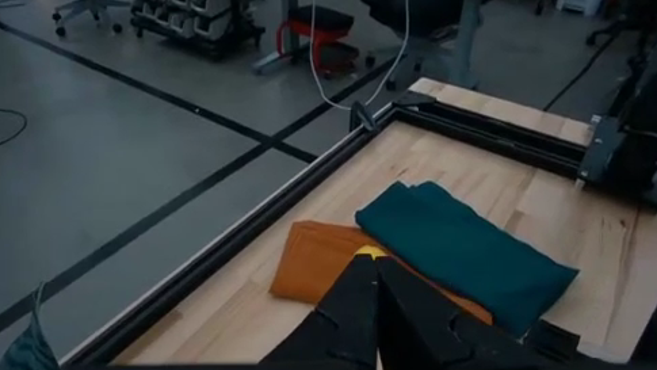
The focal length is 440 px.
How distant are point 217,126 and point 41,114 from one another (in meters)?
1.040

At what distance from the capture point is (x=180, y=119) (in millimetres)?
2505

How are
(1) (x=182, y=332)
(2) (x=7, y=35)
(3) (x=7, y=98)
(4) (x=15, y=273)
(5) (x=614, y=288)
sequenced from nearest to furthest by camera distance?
1. (1) (x=182, y=332)
2. (5) (x=614, y=288)
3. (4) (x=15, y=273)
4. (3) (x=7, y=98)
5. (2) (x=7, y=35)

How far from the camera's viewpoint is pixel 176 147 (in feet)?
7.507

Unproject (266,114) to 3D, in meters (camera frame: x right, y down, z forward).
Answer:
(-0.360, -0.406, 2.572)

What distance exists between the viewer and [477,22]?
91.98 inches

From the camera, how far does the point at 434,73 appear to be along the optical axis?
2.847 metres

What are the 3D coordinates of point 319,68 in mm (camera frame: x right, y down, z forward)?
(-62, -778, 2977)

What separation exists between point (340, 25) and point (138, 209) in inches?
68.69

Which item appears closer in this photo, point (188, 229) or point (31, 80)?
point (188, 229)

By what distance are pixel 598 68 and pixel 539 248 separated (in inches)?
128.25

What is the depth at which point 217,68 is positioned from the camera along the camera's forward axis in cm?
306.4

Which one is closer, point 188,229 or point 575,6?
point 188,229

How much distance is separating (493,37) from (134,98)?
9.091 ft

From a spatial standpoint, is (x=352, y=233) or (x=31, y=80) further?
(x=31, y=80)

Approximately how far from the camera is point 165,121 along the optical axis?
248.9cm

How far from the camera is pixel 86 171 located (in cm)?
211.9

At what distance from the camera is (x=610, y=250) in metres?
0.535

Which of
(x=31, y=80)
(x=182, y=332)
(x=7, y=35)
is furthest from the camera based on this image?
(x=7, y=35)

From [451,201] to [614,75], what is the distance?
318.2 centimetres

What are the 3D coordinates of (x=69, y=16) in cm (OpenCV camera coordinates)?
(-211.8, -137.3, 365.1)

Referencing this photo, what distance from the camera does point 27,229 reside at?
1.793 meters

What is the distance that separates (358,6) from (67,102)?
8.256ft
